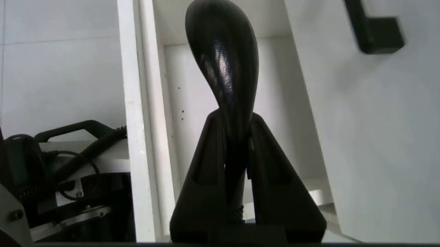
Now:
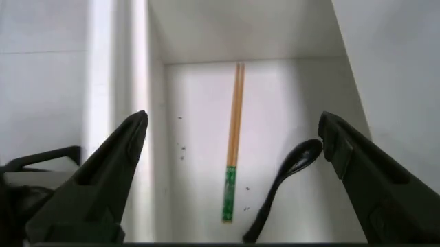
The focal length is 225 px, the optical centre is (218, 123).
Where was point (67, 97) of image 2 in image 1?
[73, 82]
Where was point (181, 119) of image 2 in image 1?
[179, 88]
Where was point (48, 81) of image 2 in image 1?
[54, 68]
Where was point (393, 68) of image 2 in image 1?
[311, 37]
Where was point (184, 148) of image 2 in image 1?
[183, 111]
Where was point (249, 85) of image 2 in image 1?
hidden
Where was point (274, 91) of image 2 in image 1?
hidden
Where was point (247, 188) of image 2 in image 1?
hidden
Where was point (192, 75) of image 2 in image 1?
[186, 53]
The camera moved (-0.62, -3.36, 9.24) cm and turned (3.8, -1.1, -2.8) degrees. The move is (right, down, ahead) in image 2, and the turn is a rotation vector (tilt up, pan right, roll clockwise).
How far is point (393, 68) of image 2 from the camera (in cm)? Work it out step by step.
In image 1: (311, 37)
Lens distortion: small
Corrected for the turn = (311, 37) rotated by (-3.8, 1.1, 2.8) degrees = (318, 58)
Shift in x = 318 - 393 = -75 px
Pixels from centre = 318 - 218 = 100 px
Depth = (focal length · move right - pixels from centre · move ahead) / shift = (225 · (-0.62) - 100 · 9.24) / (-75) = (-139.5 - 924) / (-75) = -1063.5 / (-75) = 14.2 cm
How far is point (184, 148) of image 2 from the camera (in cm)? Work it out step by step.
In image 1: (183, 111)
Lens distortion: small
Corrected for the turn = (183, 111) rotated by (-3.8, 1.1, 2.8) degrees = (188, 124)
Shift in y = 124 - 148 = -24 px
Pixels from centre = 124 - 123 = 1 px
Depth = (focal length · move down - pixels from centre · move ahead) / shift = (225 · (-3.36) - 1 · 9.24) / (-24) = (-756 - 9.24) / (-24) = -765.24 / (-24) = 31.9 cm
